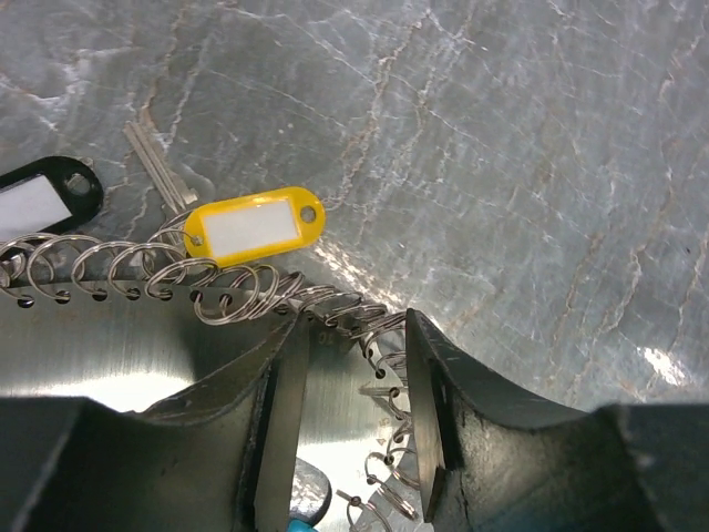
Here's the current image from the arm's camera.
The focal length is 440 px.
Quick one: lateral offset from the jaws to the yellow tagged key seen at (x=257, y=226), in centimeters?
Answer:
3.3 cm to the left
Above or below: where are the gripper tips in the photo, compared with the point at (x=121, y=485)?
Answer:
above
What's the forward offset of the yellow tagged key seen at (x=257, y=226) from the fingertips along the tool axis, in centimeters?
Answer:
about 2.4 cm
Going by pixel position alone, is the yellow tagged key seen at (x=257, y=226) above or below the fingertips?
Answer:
above
